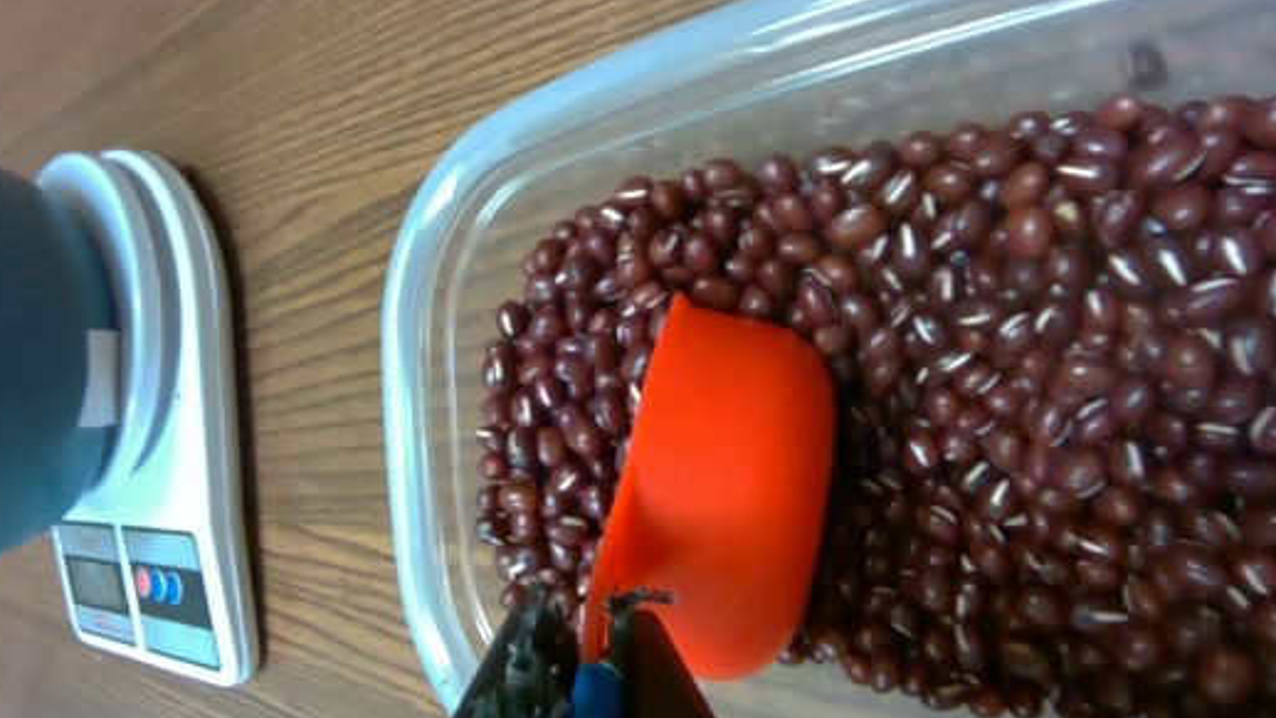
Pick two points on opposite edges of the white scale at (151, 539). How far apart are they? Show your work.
Physical span ≈ 21.4 cm
Opposite edges: (120, 152), (162, 666)
Apparent span = √((162 − 120)² + (666 − 152)²) = 516 px
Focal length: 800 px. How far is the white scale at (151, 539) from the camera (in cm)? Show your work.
Depth = focal length × physical span / apparent span = 800 × 21.4 / 516 = 33.2 cm
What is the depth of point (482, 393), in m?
0.154
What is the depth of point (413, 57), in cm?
25.5
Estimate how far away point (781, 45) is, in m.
0.105
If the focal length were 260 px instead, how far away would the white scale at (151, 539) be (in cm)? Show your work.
Depth = focal length × physical span / apparent span = 260 × 21.4 / 516 = 10.8 cm
